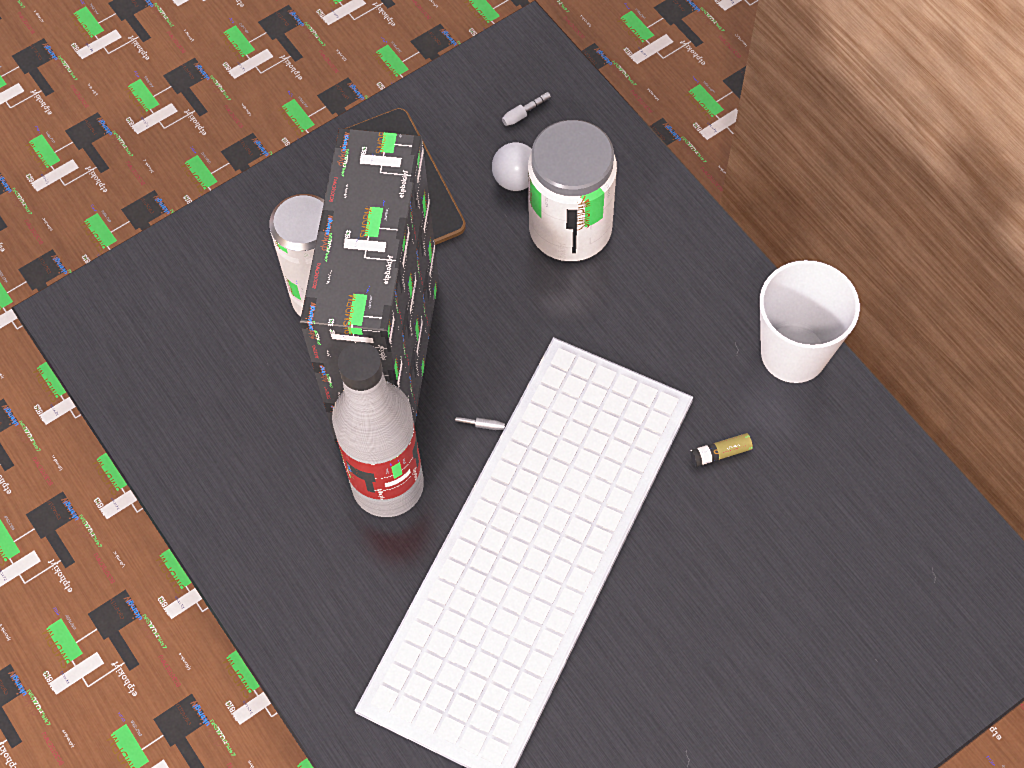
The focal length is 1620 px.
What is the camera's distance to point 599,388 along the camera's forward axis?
1358 millimetres

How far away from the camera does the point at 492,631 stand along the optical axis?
127.0 cm

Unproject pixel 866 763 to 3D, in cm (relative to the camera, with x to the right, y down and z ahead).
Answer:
(27.1, 29.1, 123.8)

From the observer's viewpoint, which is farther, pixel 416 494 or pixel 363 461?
pixel 416 494

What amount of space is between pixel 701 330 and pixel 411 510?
0.30 m

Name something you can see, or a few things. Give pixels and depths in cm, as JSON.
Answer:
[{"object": "bottle", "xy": [376, 435], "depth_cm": 119.4}, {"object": "battery", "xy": [721, 449], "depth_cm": 133.6}]

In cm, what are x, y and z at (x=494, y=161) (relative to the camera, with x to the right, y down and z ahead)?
(-1.6, -19.8, 143.8)

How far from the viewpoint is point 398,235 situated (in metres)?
1.19

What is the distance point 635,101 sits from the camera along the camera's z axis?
241.2cm

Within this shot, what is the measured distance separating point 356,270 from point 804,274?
1.274 ft

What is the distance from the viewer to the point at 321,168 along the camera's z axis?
147.6 cm

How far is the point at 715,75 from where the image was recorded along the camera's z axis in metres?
2.43

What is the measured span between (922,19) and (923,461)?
1.667ft

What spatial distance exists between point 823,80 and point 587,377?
0.65m

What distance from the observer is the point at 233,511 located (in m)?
1.33

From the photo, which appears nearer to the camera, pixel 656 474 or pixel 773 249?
pixel 656 474

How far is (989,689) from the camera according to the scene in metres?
1.26

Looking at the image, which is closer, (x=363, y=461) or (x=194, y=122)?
(x=363, y=461)
